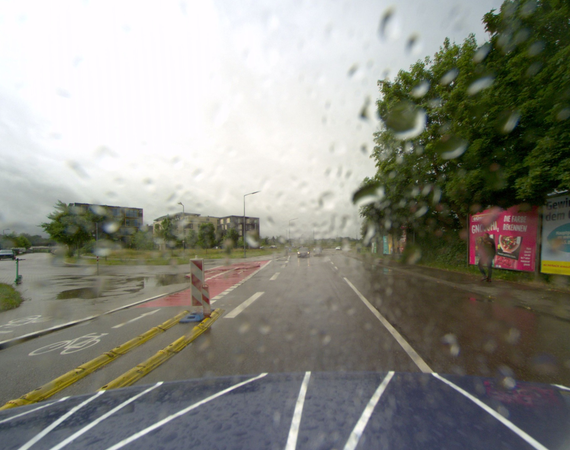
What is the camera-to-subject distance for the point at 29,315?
679 centimetres

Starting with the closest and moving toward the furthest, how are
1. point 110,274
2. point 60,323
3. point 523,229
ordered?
point 60,323, point 523,229, point 110,274

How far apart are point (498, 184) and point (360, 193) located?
10.6 m

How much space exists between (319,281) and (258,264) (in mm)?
13155

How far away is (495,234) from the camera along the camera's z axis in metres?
9.72

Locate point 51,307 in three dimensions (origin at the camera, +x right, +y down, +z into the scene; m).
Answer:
(-6.82, 2.47, 7.82)

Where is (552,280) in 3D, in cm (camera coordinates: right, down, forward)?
(889, 183, 719)

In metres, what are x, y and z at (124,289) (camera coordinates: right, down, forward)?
(-6.66, 2.76, 10.89)

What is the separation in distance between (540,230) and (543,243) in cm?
46

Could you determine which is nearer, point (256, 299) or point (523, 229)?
point (256, 299)

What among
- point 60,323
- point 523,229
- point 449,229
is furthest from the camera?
point 449,229

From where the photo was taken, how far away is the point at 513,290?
8326 mm

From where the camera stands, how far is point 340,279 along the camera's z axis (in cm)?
1135

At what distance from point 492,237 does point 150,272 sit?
1982cm

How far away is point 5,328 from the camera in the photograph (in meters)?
5.79

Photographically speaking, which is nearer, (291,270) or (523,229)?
(523,229)

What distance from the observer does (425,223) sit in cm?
1398

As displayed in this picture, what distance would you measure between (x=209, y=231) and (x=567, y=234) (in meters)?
54.1

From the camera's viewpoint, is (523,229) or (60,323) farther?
(523,229)

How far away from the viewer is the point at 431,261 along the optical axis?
592 inches

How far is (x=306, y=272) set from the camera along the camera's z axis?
47.8ft

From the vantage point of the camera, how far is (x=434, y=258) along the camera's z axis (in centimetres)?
1481

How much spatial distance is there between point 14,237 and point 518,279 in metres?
125
